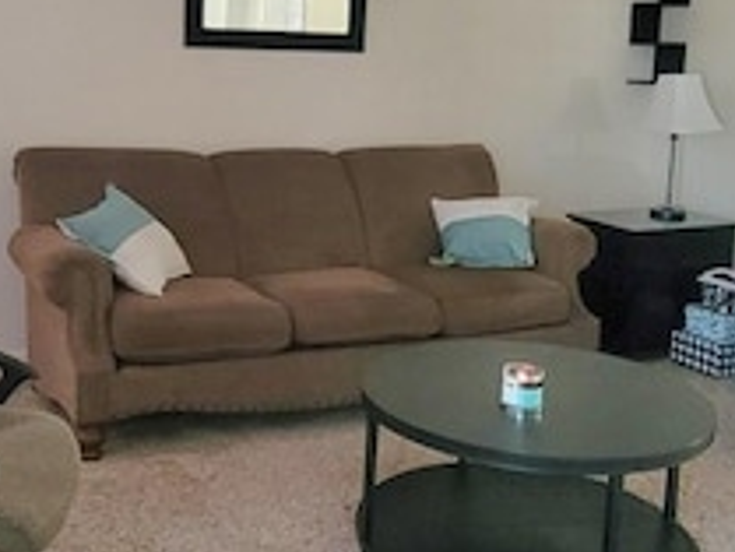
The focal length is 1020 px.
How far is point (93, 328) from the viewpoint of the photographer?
319 centimetres

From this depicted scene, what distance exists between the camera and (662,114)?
16.8 feet

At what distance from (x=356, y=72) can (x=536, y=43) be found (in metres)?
1.05

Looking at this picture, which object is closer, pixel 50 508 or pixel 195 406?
pixel 50 508

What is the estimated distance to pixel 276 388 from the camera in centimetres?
354

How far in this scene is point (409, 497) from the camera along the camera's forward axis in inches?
122

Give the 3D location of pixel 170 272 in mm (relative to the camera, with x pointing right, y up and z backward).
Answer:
(-702, 11, -3569)

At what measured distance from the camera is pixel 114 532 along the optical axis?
9.25 feet

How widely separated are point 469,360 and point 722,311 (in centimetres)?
203

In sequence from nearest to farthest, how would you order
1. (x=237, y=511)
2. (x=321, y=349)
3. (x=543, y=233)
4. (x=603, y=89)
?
(x=237, y=511)
(x=321, y=349)
(x=543, y=233)
(x=603, y=89)

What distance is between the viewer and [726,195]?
553cm

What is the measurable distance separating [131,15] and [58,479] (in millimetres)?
2506

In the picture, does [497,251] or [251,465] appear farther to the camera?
[497,251]

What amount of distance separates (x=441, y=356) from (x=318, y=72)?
191 cm

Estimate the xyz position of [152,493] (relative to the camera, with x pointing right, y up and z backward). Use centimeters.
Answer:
(-65, -65, -308)

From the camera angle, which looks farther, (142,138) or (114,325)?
(142,138)

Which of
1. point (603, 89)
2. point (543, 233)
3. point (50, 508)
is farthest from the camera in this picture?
point (603, 89)

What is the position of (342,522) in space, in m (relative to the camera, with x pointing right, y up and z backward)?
(-0.09, -0.69, -3.04)

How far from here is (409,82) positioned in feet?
16.1

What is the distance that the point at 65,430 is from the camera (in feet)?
7.38

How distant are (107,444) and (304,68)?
6.49 feet

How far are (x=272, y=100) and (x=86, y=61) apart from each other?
89 centimetres

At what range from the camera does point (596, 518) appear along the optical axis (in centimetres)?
313
